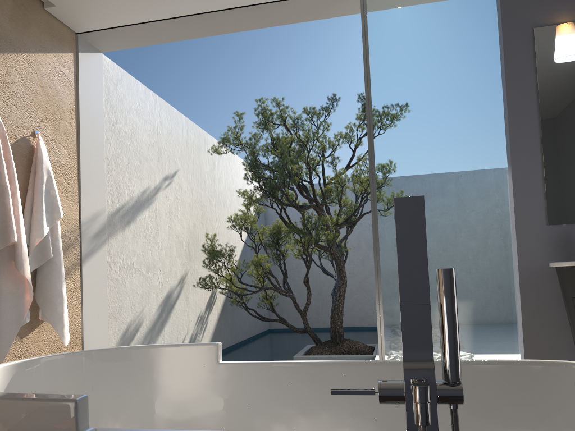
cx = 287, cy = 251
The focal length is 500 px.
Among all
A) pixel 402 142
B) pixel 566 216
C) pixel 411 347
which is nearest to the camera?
pixel 411 347

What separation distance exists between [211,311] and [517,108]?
181 inches

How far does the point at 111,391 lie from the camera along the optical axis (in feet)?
6.15

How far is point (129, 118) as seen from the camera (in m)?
4.78

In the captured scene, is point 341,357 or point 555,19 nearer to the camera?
point 555,19

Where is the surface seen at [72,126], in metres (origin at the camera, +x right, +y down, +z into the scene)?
(-1.69, -0.98, 3.90)

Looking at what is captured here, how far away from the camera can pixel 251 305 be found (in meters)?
8.49

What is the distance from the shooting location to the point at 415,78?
3.44m

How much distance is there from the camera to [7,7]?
329cm

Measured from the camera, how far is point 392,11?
349 cm

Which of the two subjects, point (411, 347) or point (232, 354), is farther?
point (232, 354)

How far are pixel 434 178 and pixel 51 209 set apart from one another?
264cm

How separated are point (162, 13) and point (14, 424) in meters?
3.47

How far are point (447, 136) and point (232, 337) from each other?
4.90 meters

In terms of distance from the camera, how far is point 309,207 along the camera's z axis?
5979mm

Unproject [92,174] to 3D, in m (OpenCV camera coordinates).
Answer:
(-1.62, -0.64, 4.12)

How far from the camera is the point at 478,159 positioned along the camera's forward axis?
10.9 feet

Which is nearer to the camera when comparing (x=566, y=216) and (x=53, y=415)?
(x=53, y=415)

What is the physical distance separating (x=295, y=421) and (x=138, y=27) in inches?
136

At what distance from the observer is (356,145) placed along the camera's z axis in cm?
580

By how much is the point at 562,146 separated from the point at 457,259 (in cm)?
95

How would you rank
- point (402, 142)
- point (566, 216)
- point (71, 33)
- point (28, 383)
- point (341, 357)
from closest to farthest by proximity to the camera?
point (28, 383) < point (566, 216) < point (402, 142) < point (71, 33) < point (341, 357)

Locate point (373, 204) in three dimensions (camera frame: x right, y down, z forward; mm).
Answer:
(595, -326, 3450)
